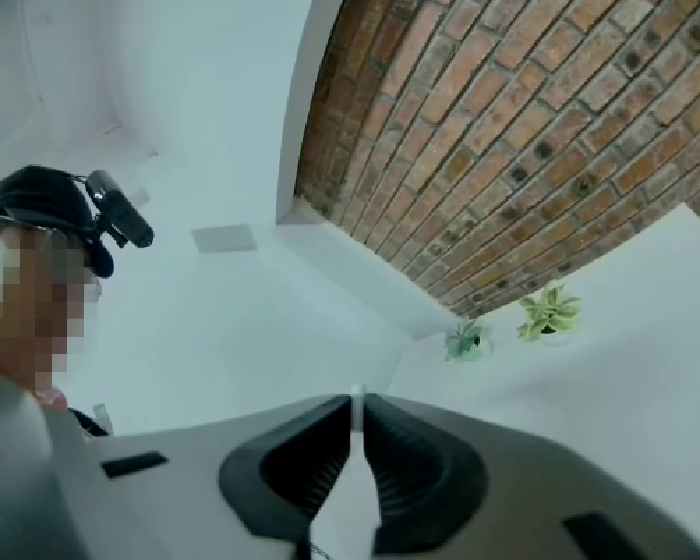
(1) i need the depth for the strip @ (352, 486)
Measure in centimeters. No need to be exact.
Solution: About 39 centimeters from the camera.
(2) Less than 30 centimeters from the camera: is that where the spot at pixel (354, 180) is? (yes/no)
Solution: no
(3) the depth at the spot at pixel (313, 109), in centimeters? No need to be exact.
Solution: It's roughly 52 centimeters from the lens.
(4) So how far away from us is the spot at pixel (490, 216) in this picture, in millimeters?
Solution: About 476 millimeters from the camera.
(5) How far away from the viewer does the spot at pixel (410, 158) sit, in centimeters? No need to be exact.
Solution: About 50 centimeters.
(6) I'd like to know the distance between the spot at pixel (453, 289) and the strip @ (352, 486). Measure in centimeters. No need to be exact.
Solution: About 69 centimeters.
